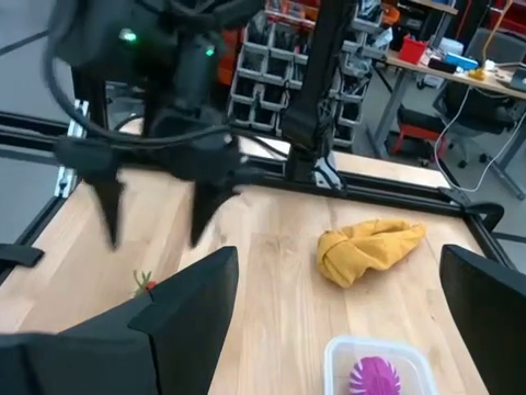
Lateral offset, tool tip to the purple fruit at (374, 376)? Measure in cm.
Right 6.3 centimetres
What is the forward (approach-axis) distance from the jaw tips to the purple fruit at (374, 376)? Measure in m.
0.186 metres
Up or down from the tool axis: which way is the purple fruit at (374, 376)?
Down
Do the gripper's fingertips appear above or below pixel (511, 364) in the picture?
Above
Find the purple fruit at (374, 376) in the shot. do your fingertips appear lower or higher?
Higher
